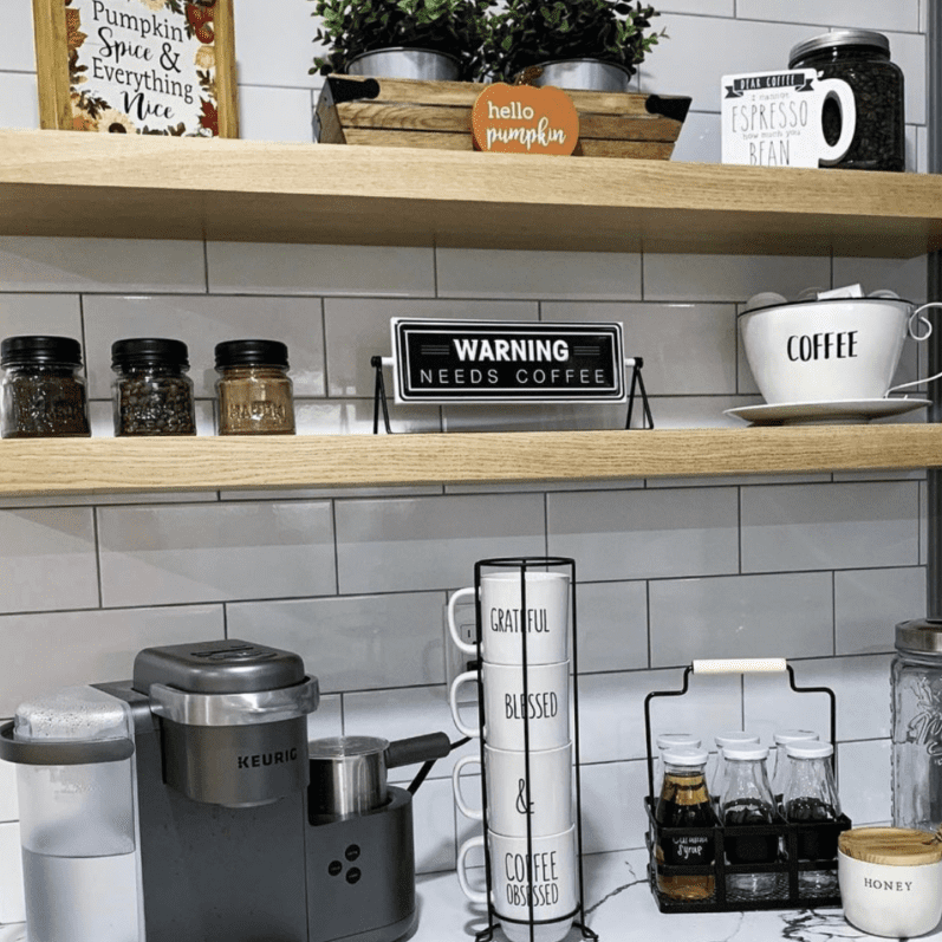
Query: What's the camera's distance to the wooden crate?
Result: ~1.61 m
Query: What depth does the camera see the black wire mug holder near <577, 911> at?
Result: ~1.65 m
Query: Compute the depth of the point at <70, 629> in camera coordinates.
Result: ~1.71 m
Query: Camera-to-keurig coffee maker range?
Result: ~1.53 m
Query: Depth reading at the oversized white coffee cup near <836, 348>?
Result: ~1.68 m
